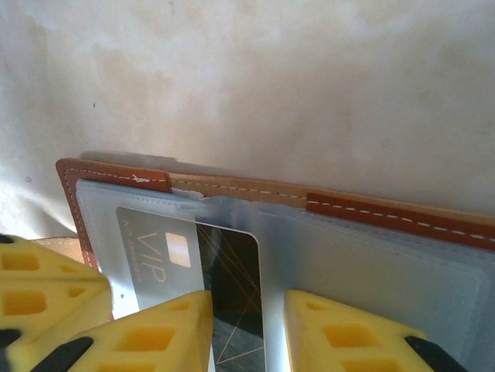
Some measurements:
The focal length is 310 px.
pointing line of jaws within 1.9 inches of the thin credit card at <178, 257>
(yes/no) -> yes
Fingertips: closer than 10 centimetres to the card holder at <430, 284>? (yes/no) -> yes
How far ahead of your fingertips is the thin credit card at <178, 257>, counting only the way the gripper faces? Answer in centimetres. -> 1.3
